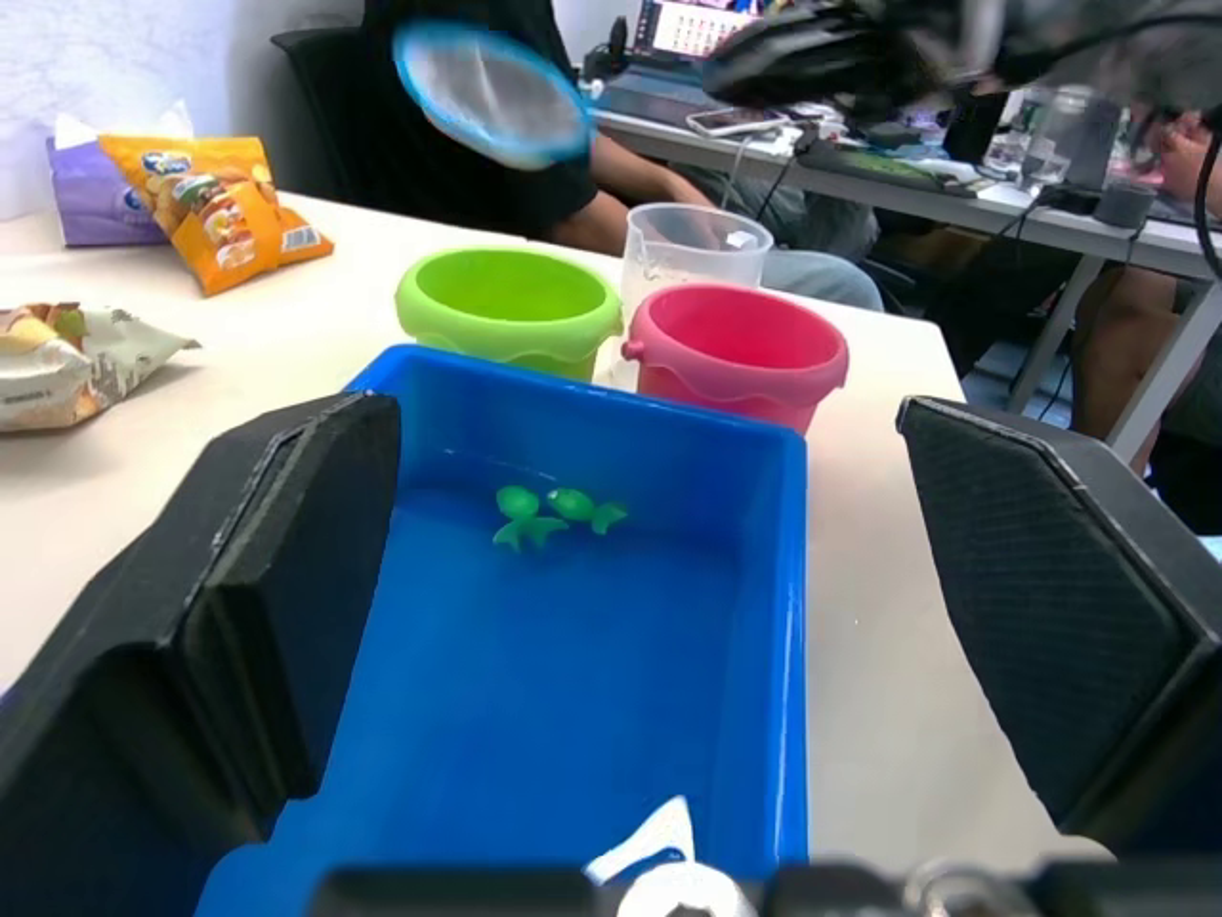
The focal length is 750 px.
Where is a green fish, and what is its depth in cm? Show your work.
Location: (569, 505)
Opposite edges: (548, 499), (617, 522)
Apparent span = sqrt((617 - 548)^2 + (522 - 499)^2) = 73 px
Real span: about 3.4 cm
Distance from the camera = focal length * real span / apparent span = 750 * 3.4 / 73 = 34.9 cm
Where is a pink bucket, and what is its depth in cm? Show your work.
Location: (694, 354)
Opposite edges: (632, 325), (845, 379)
Apparent span = sqrt((845 - 632)^2 + (379 - 325)^2) = 220 px
Real span: about 10.9 cm
Distance from the camera = focal length * real span / apparent span = 750 * 10.9 / 220 = 37.2 cm
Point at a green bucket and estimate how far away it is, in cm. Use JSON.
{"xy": [482, 287], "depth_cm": 44.3}
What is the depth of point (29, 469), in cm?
37.7
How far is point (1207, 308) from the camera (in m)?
1.119
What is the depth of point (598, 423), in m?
0.341
